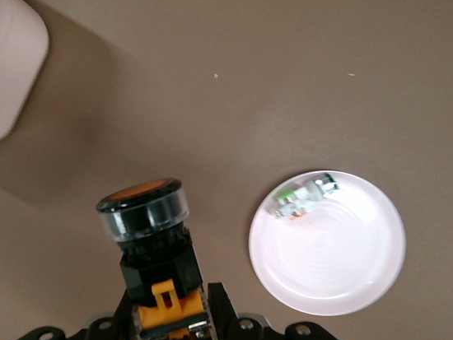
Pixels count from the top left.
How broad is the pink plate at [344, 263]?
I'd put it at 18.8 cm.

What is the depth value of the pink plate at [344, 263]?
Estimated at 40.8 cm.

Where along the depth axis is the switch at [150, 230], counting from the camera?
That's 11.6 cm.

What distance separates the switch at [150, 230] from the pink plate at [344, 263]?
It's about 36.7 cm.

